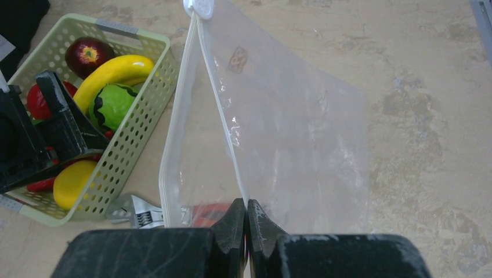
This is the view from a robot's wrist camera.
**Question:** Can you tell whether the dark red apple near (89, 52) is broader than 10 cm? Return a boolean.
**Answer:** False

